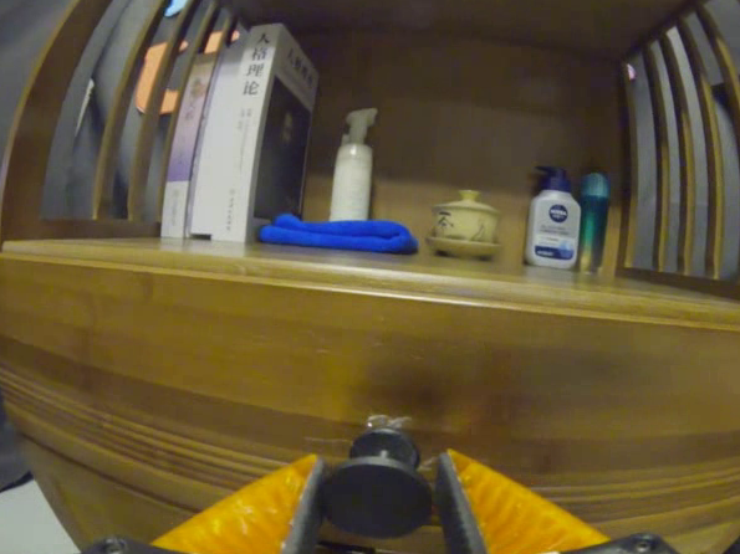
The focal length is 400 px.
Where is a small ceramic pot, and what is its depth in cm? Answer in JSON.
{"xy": [463, 219], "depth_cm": 40.4}
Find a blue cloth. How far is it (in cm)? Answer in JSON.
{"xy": [330, 235], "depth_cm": 35.1}
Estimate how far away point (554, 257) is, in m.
0.44
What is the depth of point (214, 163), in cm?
33.7
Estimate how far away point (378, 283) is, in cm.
14.1
